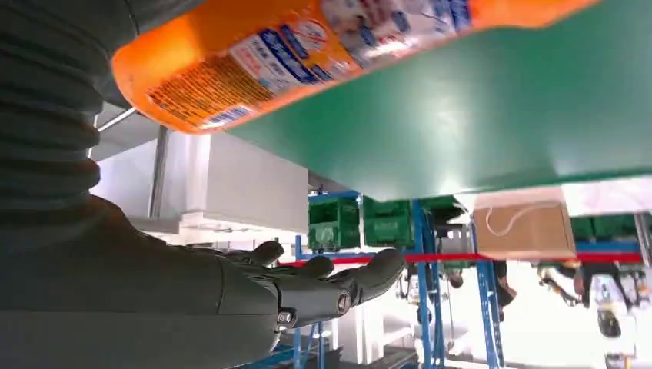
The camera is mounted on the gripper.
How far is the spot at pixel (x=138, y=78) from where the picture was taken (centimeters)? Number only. 17.1
